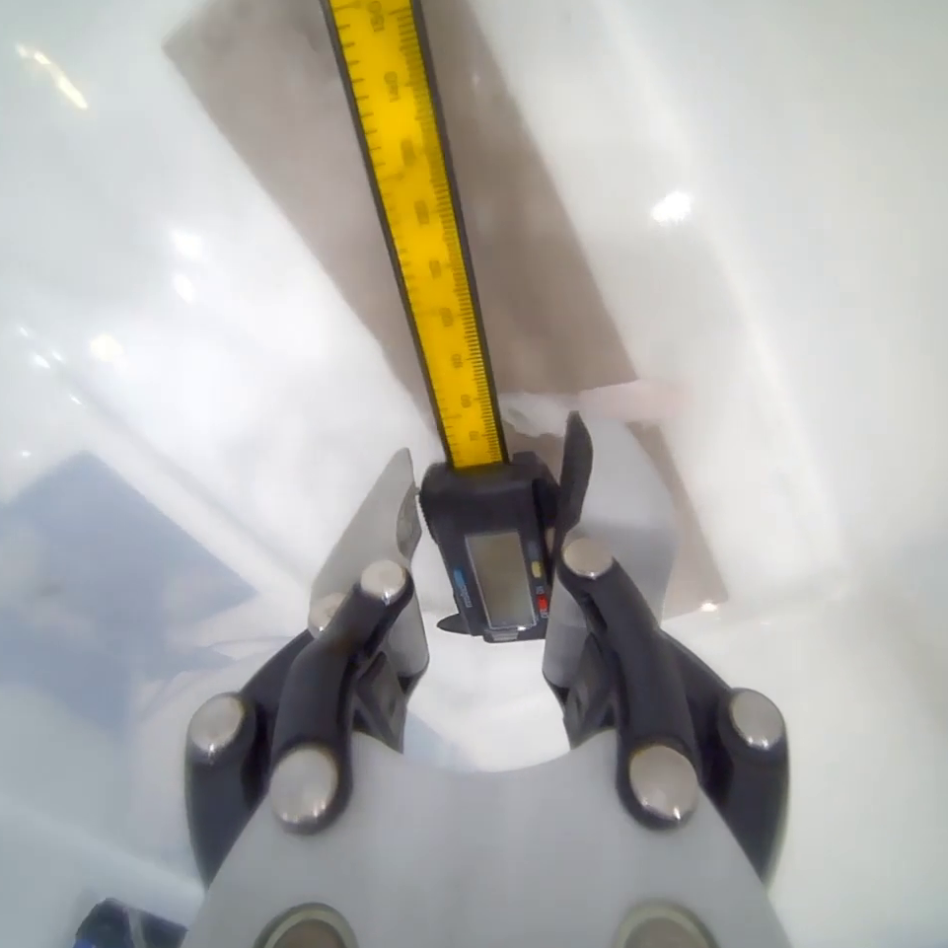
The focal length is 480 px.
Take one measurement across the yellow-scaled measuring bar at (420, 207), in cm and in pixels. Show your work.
Real size ≈ 1.5 cm
Endpoints: (382, 218), (457, 198)
Apparent size = √((457 - 382)² + (218 - 198)²) = 78 px
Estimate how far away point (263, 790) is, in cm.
6.4
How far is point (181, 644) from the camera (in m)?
0.208
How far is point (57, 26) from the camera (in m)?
0.092
